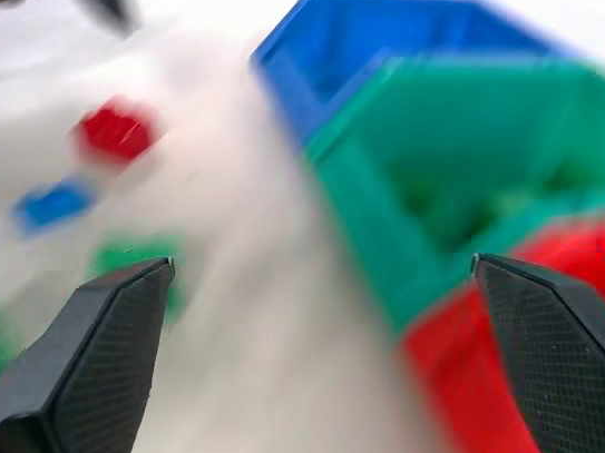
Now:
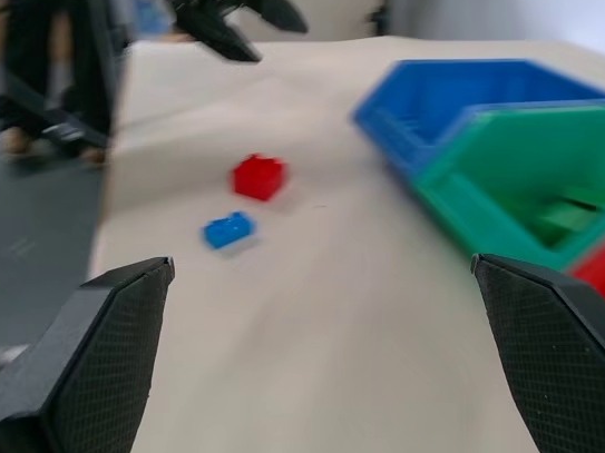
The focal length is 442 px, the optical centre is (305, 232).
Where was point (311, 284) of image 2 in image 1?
hidden
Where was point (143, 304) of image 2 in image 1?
on the gripper
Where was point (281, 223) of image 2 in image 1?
[128, 200]
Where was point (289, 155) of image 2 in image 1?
[164, 104]
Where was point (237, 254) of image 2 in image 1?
[53, 246]
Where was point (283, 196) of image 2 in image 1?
[142, 162]
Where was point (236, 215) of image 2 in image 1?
[59, 191]
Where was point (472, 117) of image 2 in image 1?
[375, 70]
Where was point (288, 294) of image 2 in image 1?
hidden
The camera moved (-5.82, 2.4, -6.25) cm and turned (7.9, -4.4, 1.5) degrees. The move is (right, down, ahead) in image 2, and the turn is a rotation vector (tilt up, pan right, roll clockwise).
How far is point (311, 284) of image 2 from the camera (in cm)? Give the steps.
In image 1: hidden, so can't triangulate
Depth ≈ 25.0 cm
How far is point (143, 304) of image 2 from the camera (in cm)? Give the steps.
In image 1: it moves with the camera, so can't triangulate
Depth ≈ 8.2 cm
